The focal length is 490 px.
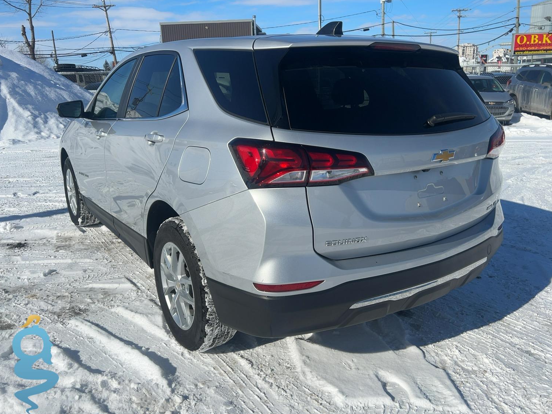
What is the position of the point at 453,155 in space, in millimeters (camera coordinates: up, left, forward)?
(275, -943, 2623)

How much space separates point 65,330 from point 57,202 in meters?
3.85

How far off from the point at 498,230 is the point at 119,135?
2.70m

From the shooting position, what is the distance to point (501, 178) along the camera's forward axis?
3.27m

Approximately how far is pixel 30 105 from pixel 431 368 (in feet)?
50.8

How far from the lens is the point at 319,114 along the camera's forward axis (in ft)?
7.65

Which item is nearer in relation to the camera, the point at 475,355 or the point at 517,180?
the point at 475,355

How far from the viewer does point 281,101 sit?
2.33 meters

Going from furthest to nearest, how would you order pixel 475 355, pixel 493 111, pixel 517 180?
pixel 493 111, pixel 517 180, pixel 475 355

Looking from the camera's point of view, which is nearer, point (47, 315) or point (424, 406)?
point (424, 406)

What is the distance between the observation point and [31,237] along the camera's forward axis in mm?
5271

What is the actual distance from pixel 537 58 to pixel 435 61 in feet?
172

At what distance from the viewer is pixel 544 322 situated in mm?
3370

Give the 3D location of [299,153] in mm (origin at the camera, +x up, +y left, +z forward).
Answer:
(240, -105, 2229)

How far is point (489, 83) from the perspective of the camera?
1668 centimetres

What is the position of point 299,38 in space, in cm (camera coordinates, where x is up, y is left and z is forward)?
(89, -12, 259)

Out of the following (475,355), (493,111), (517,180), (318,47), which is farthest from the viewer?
(493,111)

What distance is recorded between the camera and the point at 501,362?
9.61 feet

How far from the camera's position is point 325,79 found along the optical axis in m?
2.42

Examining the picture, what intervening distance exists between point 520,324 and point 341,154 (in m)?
2.02

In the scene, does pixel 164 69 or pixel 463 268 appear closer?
pixel 463 268

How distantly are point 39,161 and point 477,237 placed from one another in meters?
9.37

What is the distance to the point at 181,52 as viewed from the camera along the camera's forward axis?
124 inches
